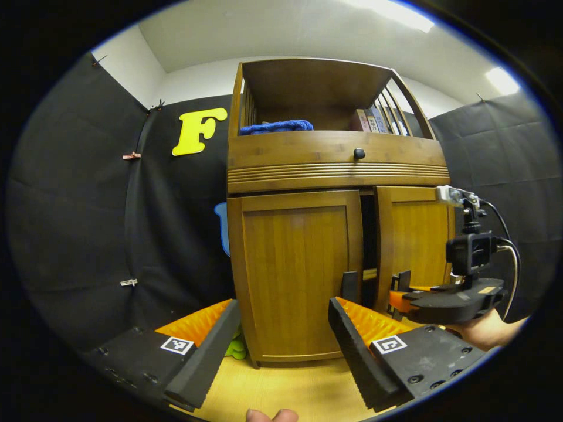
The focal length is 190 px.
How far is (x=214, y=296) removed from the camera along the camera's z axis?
81.6 cm

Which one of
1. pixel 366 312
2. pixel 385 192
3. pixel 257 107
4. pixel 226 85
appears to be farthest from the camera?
pixel 226 85

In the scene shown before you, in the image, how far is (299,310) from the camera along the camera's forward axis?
37.6 centimetres

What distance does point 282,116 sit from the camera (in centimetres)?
82.3

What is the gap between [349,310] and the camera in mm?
118

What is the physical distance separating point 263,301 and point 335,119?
0.92 meters

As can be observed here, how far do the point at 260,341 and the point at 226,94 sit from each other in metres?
1.37

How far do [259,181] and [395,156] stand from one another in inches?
12.83

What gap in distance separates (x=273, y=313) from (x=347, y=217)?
300 millimetres

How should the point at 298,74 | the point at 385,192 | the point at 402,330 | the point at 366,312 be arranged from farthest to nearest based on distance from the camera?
the point at 298,74, the point at 385,192, the point at 366,312, the point at 402,330

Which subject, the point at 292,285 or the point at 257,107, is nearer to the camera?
the point at 292,285

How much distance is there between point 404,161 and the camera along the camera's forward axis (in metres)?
0.37

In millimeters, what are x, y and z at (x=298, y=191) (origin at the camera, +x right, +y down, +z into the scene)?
(35, -45, 386)

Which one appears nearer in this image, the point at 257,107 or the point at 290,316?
the point at 290,316

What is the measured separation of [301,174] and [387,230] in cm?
22.2

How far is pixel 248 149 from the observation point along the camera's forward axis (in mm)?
394

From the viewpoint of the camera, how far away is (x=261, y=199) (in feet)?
1.25

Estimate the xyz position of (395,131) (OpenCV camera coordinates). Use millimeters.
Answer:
(462, -369, 597)

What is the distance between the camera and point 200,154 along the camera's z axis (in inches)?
32.80

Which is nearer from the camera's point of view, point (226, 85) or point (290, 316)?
point (290, 316)

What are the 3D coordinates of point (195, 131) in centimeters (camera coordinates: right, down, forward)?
(-45.8, -48.2, 84.4)

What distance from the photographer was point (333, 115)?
0.81 metres

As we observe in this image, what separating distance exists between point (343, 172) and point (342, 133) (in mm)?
113
